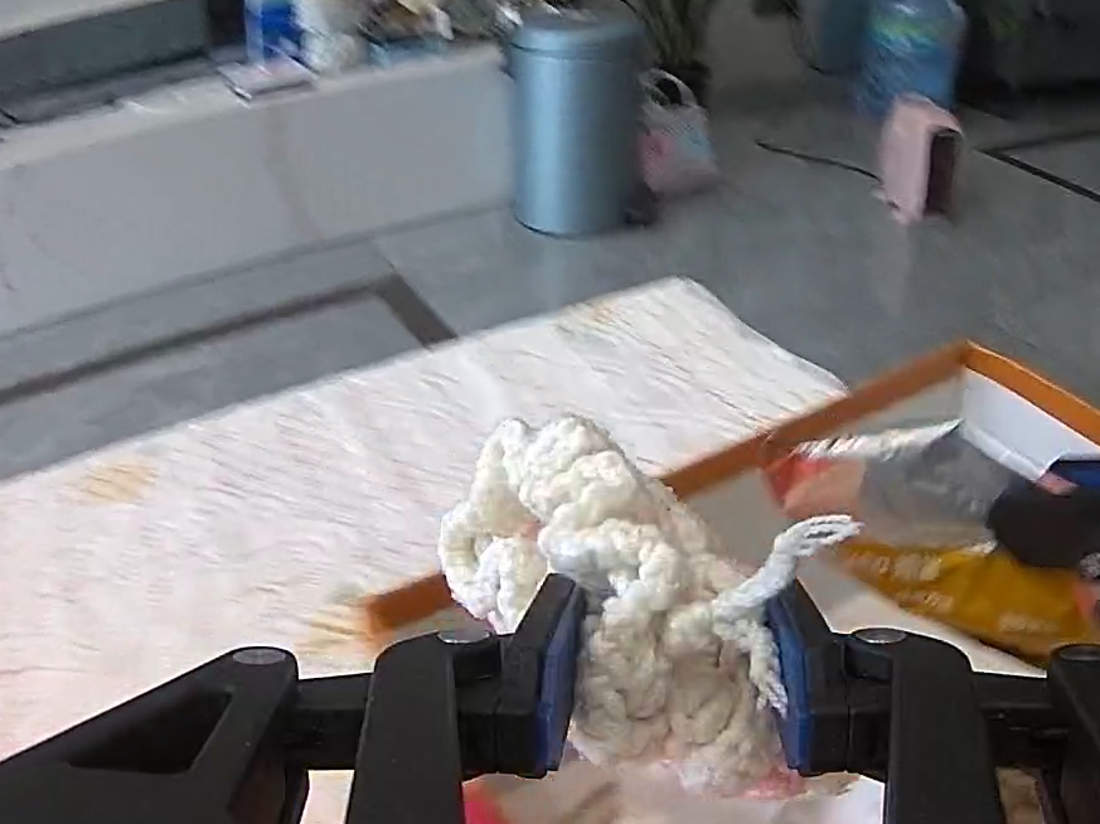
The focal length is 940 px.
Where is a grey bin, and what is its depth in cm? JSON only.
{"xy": [577, 125], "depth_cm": 164.5}
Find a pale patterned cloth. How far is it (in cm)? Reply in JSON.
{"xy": [48, 541], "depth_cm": 41.5}
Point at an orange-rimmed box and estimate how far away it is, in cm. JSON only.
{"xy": [1006, 389], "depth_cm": 41.2}
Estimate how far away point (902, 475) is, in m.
0.19
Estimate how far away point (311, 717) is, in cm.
8.9
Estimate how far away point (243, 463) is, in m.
0.48
